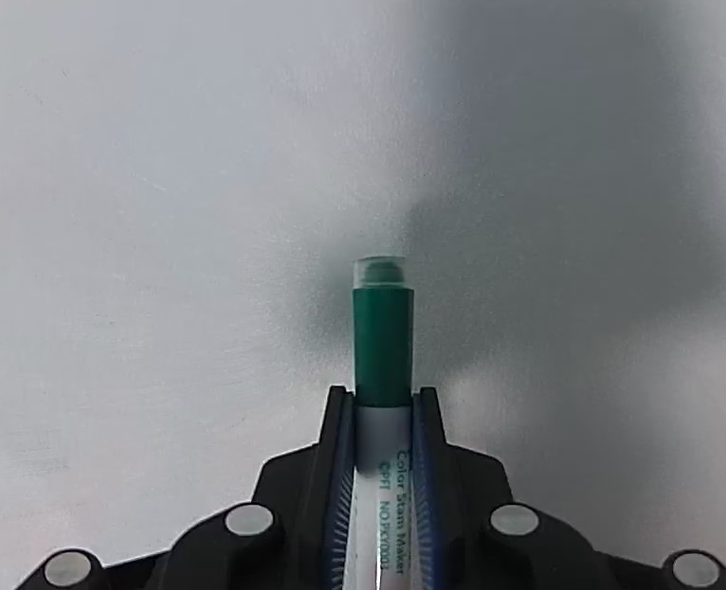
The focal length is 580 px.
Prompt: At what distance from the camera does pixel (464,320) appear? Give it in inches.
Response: Maybe 6.0 in.

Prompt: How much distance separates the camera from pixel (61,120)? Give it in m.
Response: Roughly 0.165 m.

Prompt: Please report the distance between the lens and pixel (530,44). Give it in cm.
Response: About 16.6 cm.

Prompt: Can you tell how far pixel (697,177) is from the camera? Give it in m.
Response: I'd estimate 0.158 m.

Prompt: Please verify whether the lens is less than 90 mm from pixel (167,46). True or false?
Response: false

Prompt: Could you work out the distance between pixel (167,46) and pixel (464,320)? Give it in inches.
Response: roughly 4.9 in

